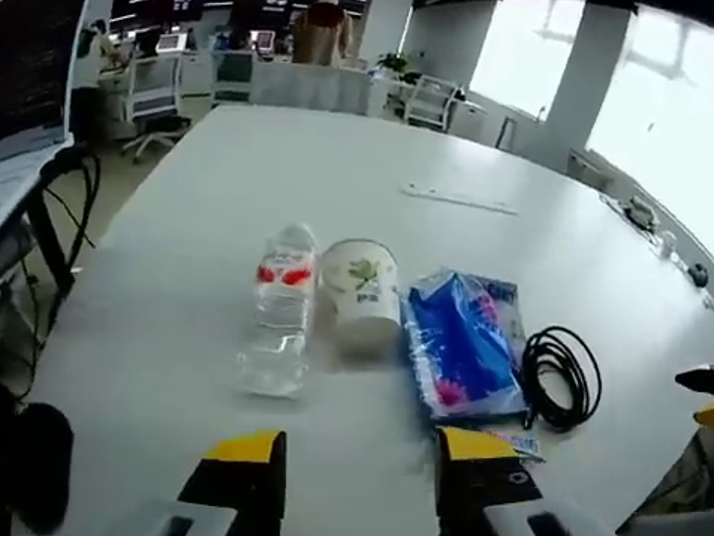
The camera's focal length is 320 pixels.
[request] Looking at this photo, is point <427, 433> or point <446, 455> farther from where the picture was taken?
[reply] point <427, 433>
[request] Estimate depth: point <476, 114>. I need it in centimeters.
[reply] 311.9 cm
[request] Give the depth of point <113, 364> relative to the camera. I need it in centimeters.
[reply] 19.5 cm
